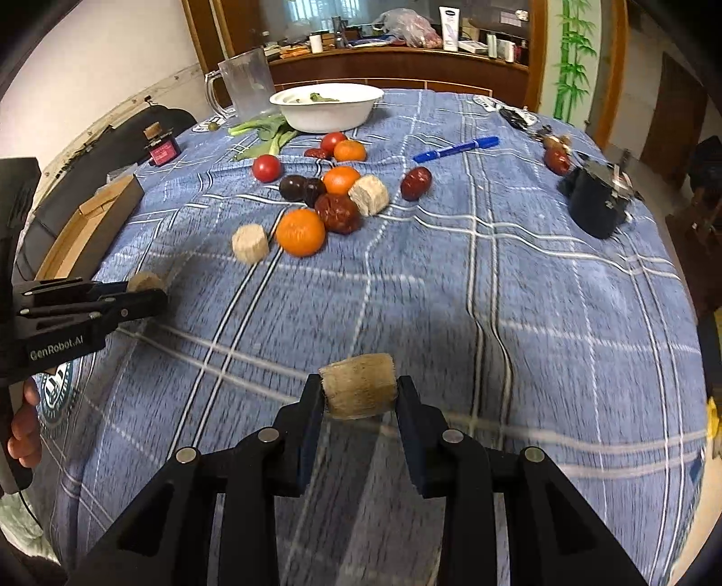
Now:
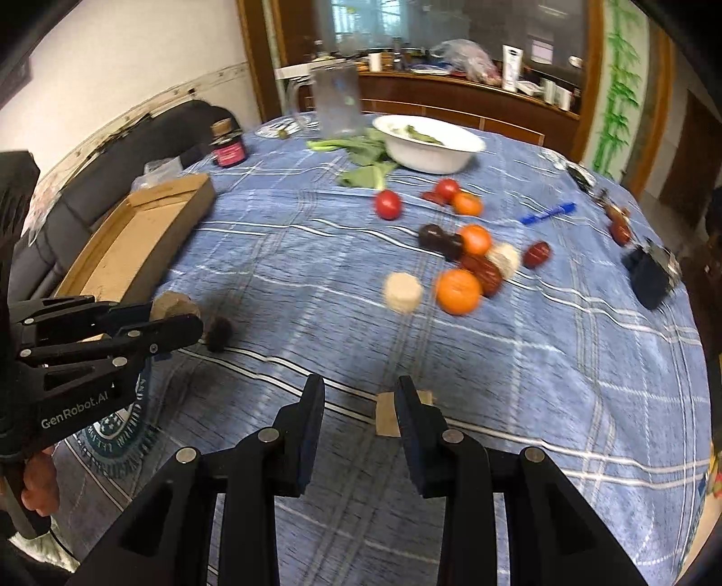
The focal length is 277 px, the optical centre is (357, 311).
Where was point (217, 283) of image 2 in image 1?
[127, 266]
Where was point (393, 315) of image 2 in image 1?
[241, 266]
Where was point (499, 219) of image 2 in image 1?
[383, 159]
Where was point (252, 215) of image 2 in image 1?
[166, 203]
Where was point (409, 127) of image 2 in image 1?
[312, 95]
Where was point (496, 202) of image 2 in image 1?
[391, 145]
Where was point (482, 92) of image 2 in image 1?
[422, 56]
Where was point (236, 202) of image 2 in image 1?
[156, 194]
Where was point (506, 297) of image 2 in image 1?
[370, 232]
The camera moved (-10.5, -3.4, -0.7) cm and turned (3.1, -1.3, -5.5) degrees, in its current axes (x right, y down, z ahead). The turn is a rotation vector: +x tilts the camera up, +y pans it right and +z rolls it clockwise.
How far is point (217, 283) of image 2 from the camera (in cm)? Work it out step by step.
Same point in image 1: (127, 266)
Lens distortion: too large to triangulate
Depth by eye: about 22.9 cm
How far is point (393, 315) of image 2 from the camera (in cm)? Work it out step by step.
Same point in image 1: (241, 266)
Lens distortion: too large to triangulate
Depth by eye: about 20.3 cm
